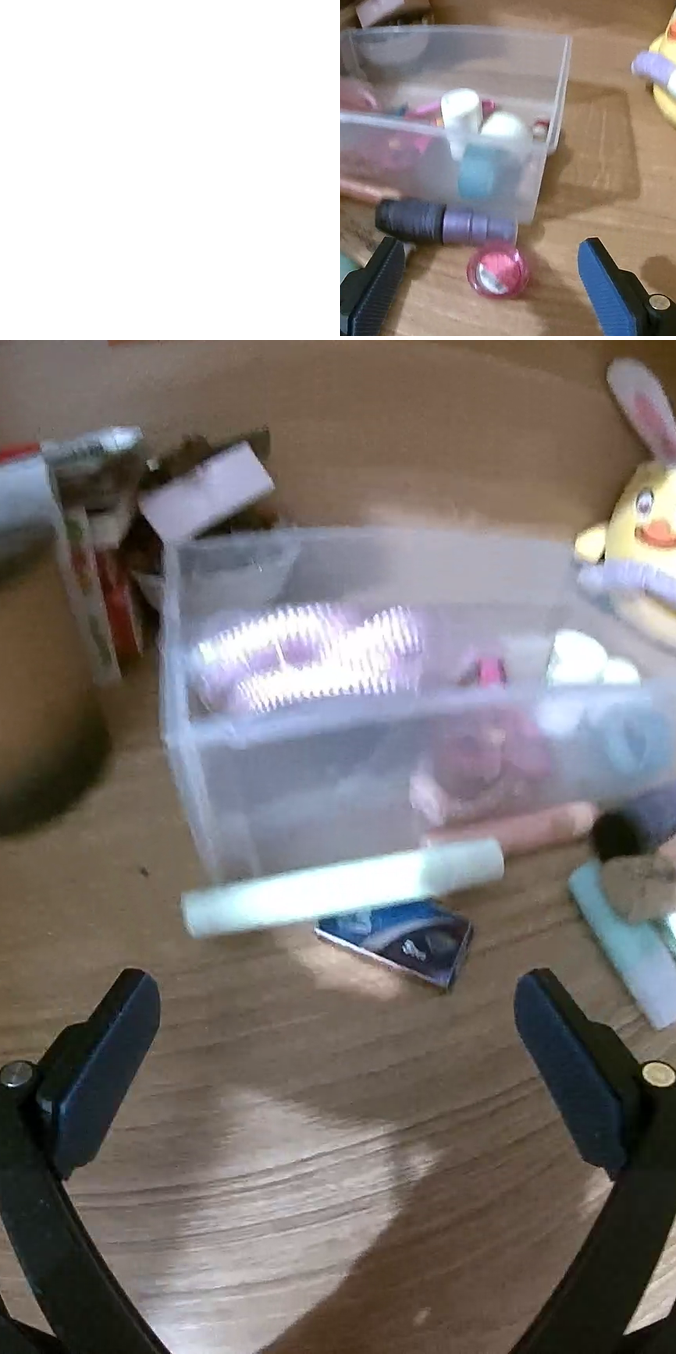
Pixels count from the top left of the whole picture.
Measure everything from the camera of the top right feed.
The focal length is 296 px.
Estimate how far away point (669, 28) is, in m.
0.227
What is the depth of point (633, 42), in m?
0.320
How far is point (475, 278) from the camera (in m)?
0.157
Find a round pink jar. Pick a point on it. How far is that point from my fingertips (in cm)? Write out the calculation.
Where the fingertips would meet: at (492, 251), depth ~ 12.9 cm
Round pink jar: at (498, 272), depth ~ 15.8 cm
Forward = object depth - fingertip depth = 15.8 - 12.9 = 2.9 cm
Right of the fingertips ~ 0.3 cm
Down from the fingertips ~ 2.1 cm
Straight-line distance = sqrt(forward**2 + right**2 + down**2) = sqrt(2.9**2 + 0.3**2 + 2.1**2) = 3.6 cm
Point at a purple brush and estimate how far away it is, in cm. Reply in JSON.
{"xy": [443, 225], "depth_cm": 17.1}
